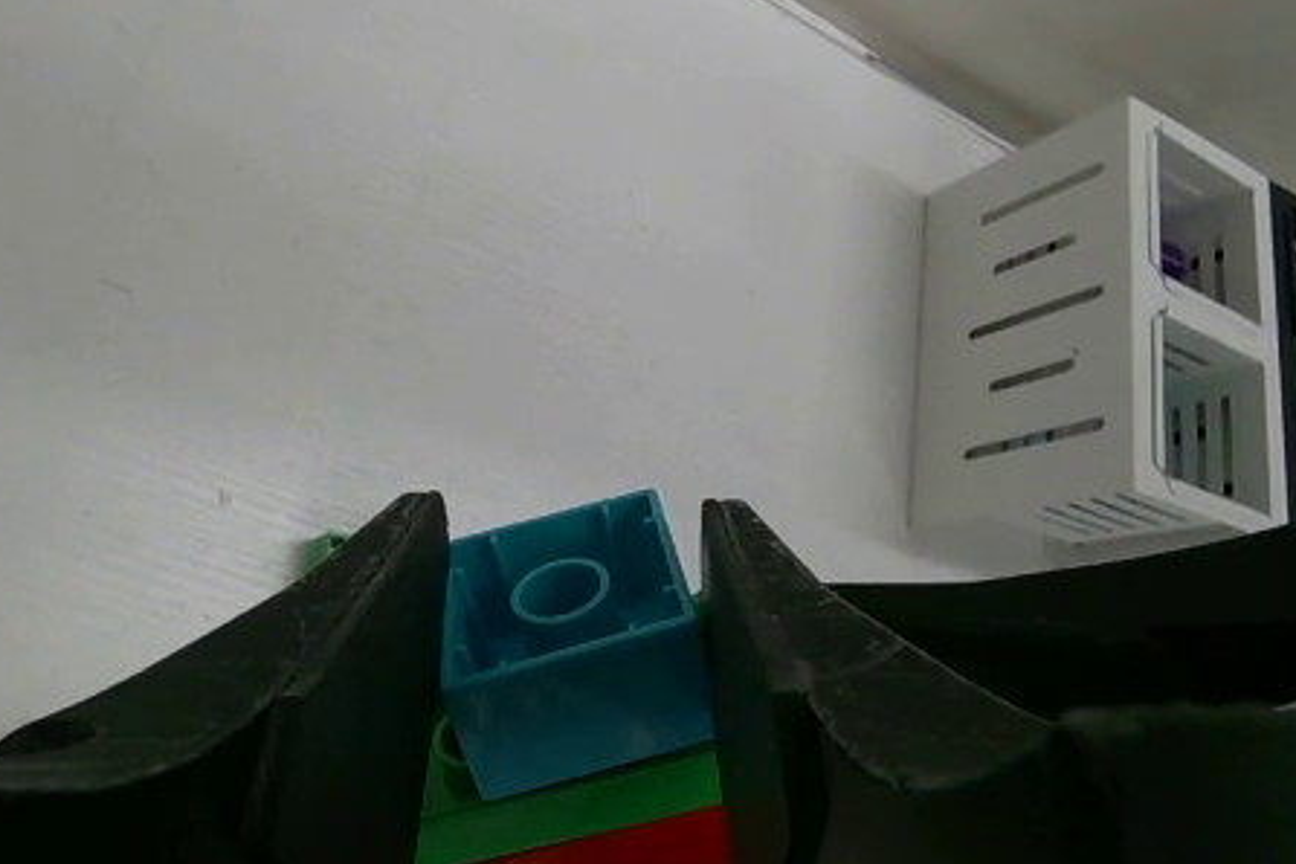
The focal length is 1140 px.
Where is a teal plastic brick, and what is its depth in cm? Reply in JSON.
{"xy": [578, 674], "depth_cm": 13.3}
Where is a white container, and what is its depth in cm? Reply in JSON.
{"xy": [1100, 404], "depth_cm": 48.1}
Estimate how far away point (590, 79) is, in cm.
51.9
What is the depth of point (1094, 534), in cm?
55.3
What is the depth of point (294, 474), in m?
0.412
